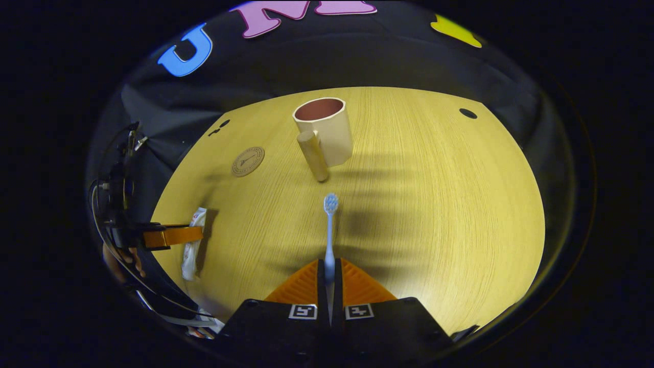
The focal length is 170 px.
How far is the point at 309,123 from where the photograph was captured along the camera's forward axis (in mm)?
194

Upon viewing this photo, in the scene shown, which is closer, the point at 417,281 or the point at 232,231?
the point at 417,281

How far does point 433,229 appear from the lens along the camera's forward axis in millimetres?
173

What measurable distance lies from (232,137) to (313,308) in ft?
1.74

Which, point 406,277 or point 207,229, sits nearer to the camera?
point 406,277

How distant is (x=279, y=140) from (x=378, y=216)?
28.2cm

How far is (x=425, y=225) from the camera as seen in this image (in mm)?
179

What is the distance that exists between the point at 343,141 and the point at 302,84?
41.0 cm

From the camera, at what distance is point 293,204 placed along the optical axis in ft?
0.80

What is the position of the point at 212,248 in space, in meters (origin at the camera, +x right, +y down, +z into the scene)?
(-0.213, 0.125, 0.231)

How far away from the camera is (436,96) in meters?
0.33

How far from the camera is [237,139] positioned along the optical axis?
412 millimetres

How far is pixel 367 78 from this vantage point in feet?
1.27

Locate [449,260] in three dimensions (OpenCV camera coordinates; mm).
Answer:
(155, 102, 144)

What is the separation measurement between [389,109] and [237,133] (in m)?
0.45

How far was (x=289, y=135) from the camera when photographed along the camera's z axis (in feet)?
1.14

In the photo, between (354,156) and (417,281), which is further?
(354,156)

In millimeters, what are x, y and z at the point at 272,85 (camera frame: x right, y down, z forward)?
(-196, -427, 456)

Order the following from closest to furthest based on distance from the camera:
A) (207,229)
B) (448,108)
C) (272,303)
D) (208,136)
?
(272,303) < (207,229) < (448,108) < (208,136)

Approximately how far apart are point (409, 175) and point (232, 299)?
0.36 metres

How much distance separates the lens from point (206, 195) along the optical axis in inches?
12.32

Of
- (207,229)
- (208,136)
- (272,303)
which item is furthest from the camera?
(208,136)

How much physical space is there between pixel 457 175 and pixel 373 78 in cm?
40.7
